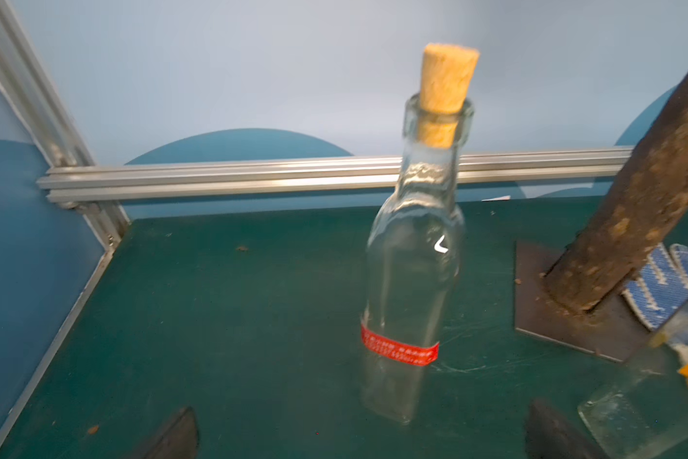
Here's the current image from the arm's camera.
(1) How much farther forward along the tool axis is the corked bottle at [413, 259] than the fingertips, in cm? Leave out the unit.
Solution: 8.5
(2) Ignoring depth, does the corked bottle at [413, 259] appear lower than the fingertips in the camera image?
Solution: no
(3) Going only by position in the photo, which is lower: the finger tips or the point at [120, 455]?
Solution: the point at [120, 455]
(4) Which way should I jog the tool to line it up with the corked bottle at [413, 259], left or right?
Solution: right
